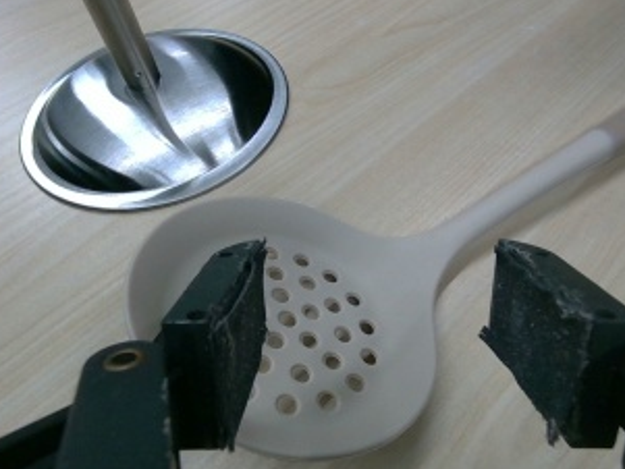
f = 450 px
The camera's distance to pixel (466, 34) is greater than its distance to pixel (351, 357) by 0.112 m.
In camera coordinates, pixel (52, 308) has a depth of 0.195 m.
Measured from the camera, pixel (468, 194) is 0.208 m away.
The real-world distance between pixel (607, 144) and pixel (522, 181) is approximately 0.049 m.
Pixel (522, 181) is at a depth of 0.200 m.
